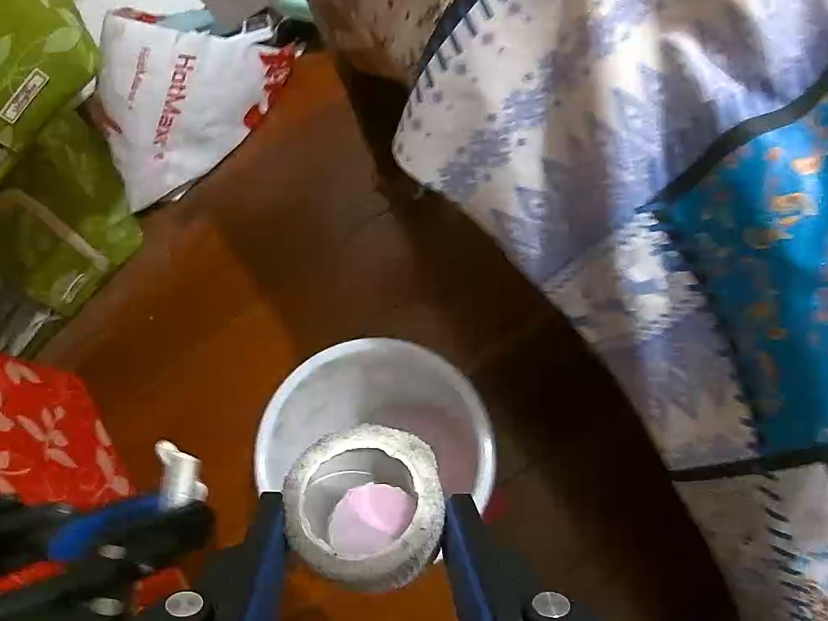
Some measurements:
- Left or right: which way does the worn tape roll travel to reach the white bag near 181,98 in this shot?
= left
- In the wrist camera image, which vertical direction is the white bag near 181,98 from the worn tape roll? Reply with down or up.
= up
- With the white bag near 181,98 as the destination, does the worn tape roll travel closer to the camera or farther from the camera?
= farther
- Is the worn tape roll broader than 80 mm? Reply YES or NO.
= NO
